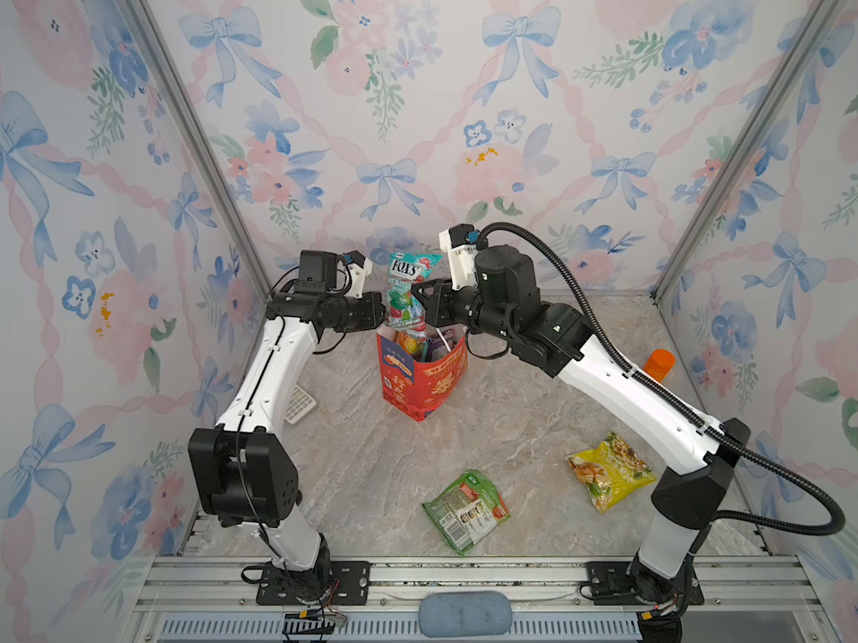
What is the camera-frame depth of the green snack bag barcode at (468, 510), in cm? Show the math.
Real size: about 14.6 cm
Edge pixels: (439, 532), (497, 487)
Size in pixels = sqrt((497 - 439)^2 + (532 - 487)^2) = 73 px
Focal length: about 410 px
Distance from the camera = focal length * real size / size in pixels = 410 * 14.6 / 73 = 82.0 cm
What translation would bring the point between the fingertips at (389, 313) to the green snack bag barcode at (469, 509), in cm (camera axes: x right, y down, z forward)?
16.4, 39.8, -1.0
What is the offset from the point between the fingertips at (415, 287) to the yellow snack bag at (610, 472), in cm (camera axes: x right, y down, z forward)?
39.6, 36.4, 17.8
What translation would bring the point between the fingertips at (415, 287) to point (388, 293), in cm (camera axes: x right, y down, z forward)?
-5.3, 0.3, 5.8
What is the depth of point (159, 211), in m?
0.79
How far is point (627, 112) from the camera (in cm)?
87.8
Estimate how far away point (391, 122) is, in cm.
89.7
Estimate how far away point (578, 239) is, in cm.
112.8
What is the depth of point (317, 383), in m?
1.04
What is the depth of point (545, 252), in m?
0.47
